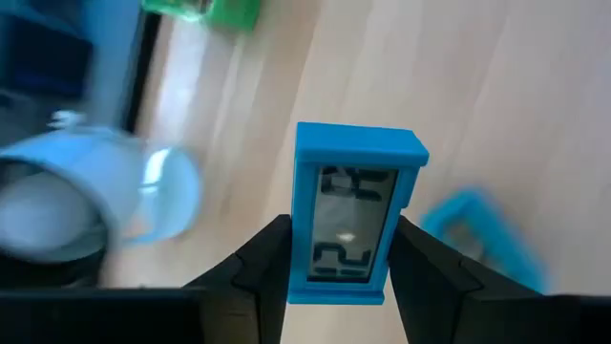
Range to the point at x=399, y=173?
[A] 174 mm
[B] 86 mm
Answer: B
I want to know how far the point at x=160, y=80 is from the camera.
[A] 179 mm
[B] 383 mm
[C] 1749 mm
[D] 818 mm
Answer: B
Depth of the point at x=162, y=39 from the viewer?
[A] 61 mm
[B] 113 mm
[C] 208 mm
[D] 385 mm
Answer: D
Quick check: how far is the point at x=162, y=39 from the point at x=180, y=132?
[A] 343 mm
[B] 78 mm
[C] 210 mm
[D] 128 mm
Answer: D
